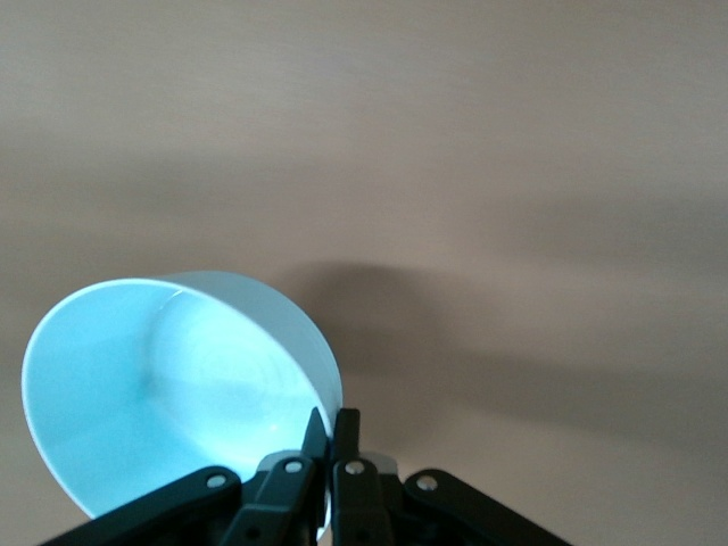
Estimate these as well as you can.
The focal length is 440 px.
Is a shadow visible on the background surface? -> Yes, a shadow is visible.
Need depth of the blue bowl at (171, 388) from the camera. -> I'd say 19 cm.
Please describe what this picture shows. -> A black gripper with visible screws holds a pale blue, cup-like container in front of a plain greyish-beige surface with soft shadows.
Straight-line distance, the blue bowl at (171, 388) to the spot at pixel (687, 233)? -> Straight line: 23 cm.
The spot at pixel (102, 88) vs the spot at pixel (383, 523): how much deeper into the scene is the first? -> Estimated 15 cm.
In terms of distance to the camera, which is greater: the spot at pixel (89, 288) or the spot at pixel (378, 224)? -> The spot at pixel (378, 224) is further away.
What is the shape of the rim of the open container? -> Round
